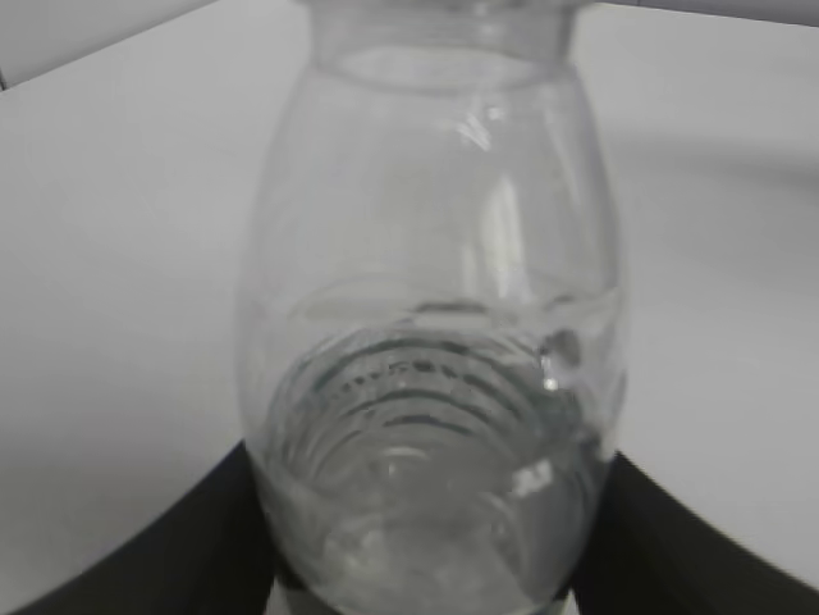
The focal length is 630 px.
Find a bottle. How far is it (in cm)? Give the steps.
Position in the image: (435, 346)
Edge pixels: (237, 307), (622, 307)
Apparent size = 622 − 237 = 385 px
True size ≈ 15.6 cm
Depth = focal length × true size / apparent size = 630 × 15.6 / 385 = 25.5 cm
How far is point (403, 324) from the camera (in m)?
0.25
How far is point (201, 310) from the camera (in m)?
0.25
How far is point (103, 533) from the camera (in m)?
0.18
